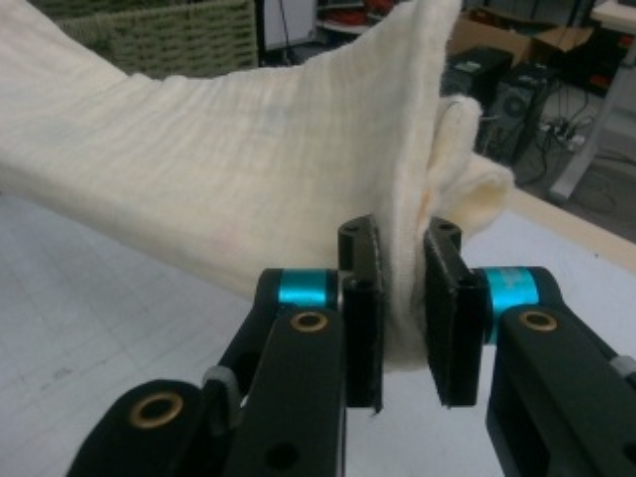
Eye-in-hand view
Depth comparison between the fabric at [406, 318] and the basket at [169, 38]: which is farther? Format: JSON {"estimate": "basket"}
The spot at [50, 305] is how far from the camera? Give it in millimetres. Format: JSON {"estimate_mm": 290}
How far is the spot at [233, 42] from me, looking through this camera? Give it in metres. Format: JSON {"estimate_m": 0.456}
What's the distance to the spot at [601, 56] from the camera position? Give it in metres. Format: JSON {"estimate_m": 2.266}
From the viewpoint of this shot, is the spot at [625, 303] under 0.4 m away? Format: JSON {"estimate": true}
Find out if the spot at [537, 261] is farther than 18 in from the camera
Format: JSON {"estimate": false}
